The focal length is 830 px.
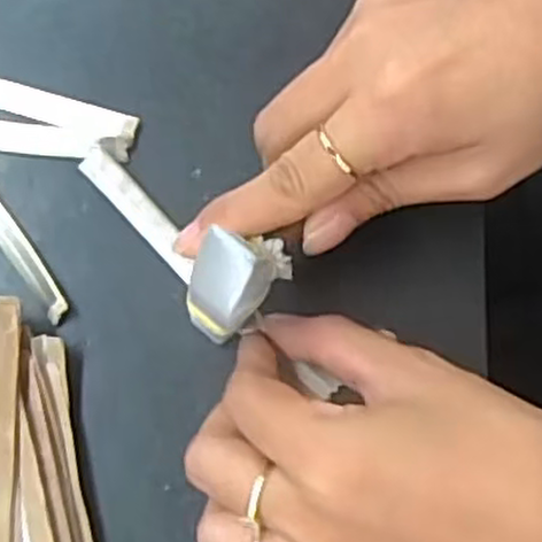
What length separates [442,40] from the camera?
0.758 feet

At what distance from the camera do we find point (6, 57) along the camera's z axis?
31.6cm

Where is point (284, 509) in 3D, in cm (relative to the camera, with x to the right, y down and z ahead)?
(0.4, 6.8, 23.9)

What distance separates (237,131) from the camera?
12.46 inches

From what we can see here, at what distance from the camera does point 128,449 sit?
0.952 feet

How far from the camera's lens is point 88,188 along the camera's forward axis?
0.306 meters

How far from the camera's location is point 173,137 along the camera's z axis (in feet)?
1.034

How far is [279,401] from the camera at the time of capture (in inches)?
9.53

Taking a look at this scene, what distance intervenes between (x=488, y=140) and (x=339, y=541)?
120mm

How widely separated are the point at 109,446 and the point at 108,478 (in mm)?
11

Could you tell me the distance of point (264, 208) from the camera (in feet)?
0.822

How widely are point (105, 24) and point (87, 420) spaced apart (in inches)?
6.11

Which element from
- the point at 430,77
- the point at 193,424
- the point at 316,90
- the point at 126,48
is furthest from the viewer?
the point at 126,48

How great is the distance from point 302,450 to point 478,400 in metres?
0.055

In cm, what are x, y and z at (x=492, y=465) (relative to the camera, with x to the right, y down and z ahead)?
(5.9, 5.2, 22.9)

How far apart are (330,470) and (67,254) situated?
134 mm

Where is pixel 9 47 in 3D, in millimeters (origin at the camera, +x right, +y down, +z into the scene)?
(-102, -87, 318)

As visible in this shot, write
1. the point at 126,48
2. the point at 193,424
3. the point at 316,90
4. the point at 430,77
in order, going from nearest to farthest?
the point at 430,77 → the point at 316,90 → the point at 193,424 → the point at 126,48

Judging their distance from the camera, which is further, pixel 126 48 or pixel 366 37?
pixel 126 48

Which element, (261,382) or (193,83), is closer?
(261,382)

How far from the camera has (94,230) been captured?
30.4 cm

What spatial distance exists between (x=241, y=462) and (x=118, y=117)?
14.0cm

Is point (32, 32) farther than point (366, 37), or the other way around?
point (32, 32)
